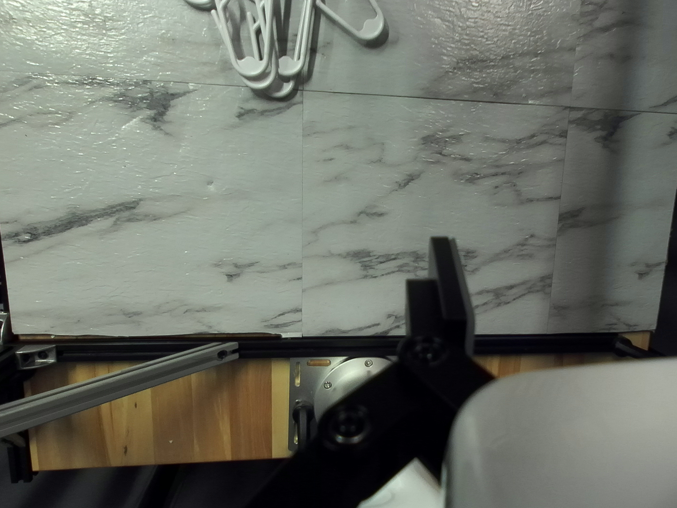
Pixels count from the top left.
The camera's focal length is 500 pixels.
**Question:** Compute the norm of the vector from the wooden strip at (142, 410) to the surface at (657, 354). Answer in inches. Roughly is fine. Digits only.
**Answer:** 26

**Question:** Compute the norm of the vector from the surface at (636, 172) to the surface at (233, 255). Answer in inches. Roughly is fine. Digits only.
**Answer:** 20

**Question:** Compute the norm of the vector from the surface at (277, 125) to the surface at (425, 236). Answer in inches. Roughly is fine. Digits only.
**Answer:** 8

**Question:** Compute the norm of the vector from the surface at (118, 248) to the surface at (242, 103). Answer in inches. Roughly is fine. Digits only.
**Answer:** 8

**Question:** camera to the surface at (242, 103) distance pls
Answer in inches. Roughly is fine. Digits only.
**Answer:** 22

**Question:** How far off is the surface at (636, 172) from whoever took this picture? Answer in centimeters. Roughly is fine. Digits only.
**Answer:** 59

